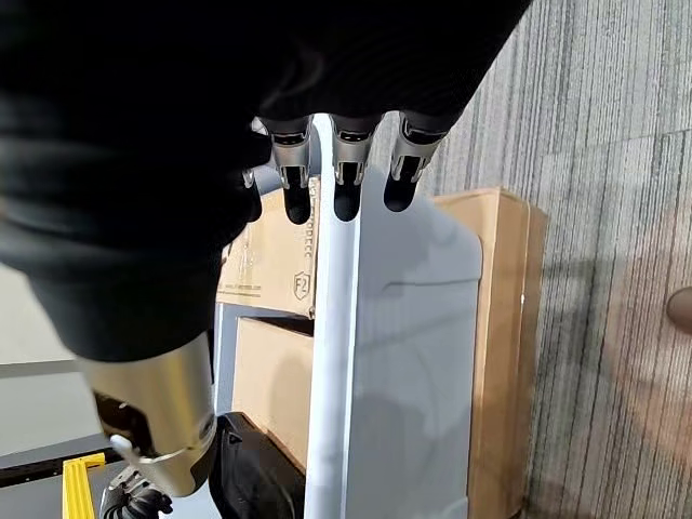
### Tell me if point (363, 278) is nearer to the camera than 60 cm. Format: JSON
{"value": true}

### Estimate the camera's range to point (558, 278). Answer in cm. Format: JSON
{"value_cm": 50.8}

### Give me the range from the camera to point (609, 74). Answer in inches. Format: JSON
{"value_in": 18.7}

